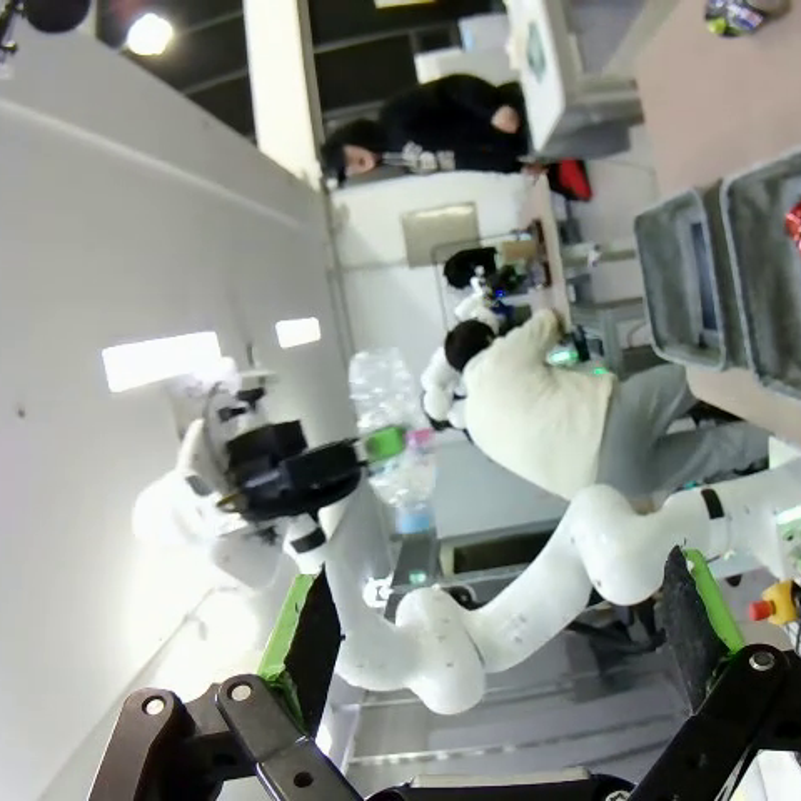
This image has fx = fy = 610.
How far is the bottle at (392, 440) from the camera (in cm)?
53.8
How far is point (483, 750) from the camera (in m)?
3.447
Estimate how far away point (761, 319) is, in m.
0.585
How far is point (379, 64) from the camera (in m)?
5.489
